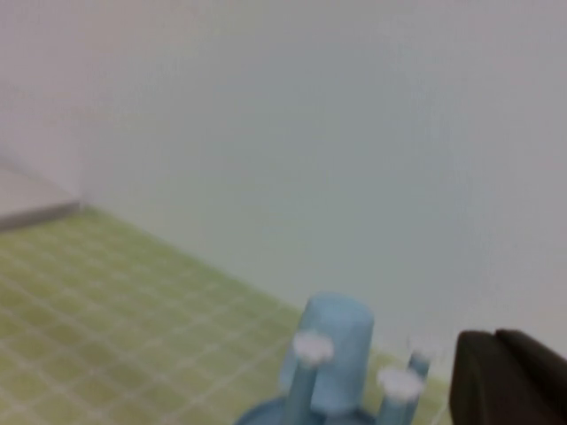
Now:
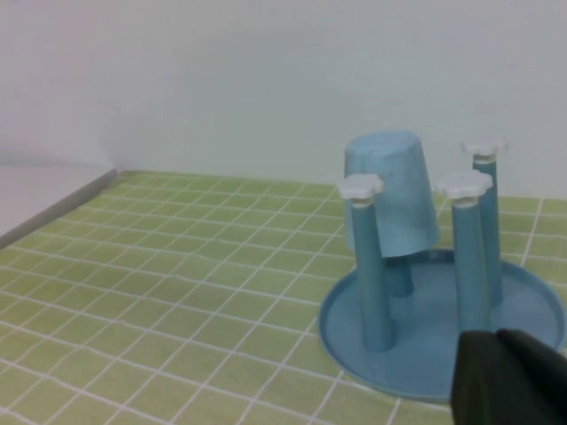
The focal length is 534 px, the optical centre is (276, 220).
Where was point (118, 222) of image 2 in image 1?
[64, 258]
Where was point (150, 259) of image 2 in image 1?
[84, 312]
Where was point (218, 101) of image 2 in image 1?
[205, 185]
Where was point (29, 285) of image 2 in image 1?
out of view
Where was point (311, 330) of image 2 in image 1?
out of view
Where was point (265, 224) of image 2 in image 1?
[205, 317]
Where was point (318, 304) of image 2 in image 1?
[231, 420]
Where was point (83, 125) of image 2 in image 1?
[68, 149]
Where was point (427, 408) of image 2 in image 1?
out of view
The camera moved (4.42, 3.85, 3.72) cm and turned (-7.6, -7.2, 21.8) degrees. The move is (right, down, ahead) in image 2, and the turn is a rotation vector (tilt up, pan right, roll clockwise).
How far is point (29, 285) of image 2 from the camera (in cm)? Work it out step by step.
Match in image 1: out of view, so can't triangulate
Depth by eye ≈ 64.2 cm
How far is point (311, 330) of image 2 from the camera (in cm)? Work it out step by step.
Match in image 1: out of view, so can't triangulate
Depth by eye ≈ 46.4 cm
